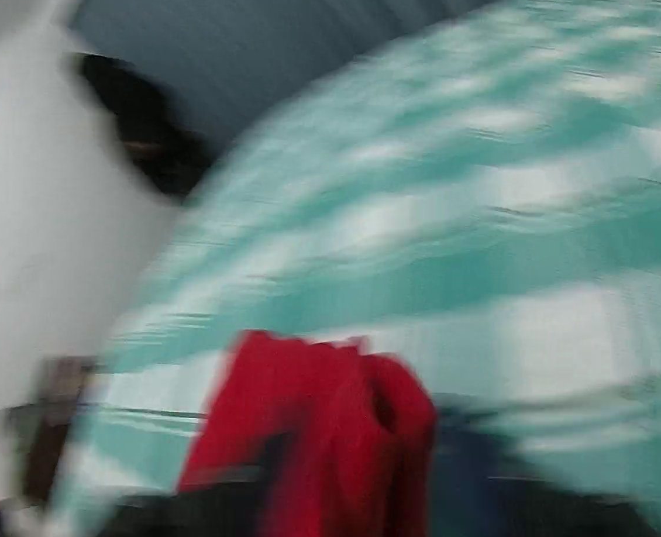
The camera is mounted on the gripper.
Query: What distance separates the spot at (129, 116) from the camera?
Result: 1.894 meters
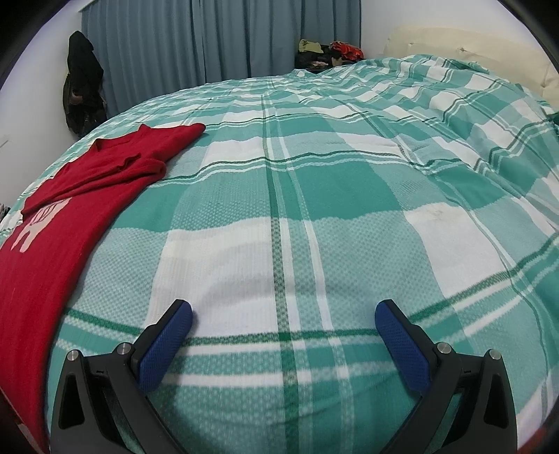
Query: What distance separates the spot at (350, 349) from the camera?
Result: 0.075 meters
